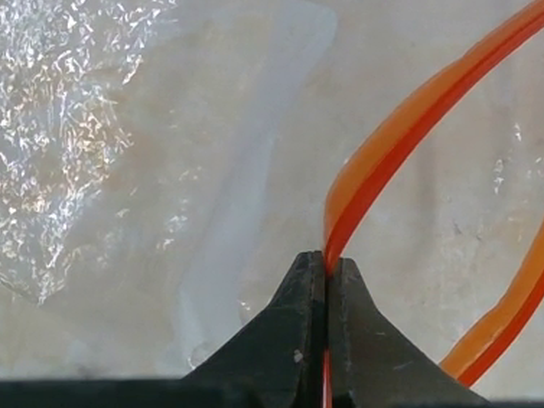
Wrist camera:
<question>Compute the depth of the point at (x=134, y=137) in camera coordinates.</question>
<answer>0.283 m</answer>
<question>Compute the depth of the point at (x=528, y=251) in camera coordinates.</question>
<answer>0.289 m</answer>
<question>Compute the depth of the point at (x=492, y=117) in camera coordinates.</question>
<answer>0.294 m</answer>
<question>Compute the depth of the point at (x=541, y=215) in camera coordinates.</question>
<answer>0.292 m</answer>
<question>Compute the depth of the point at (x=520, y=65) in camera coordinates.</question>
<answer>0.296 m</answer>
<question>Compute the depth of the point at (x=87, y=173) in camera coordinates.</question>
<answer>0.280 m</answer>
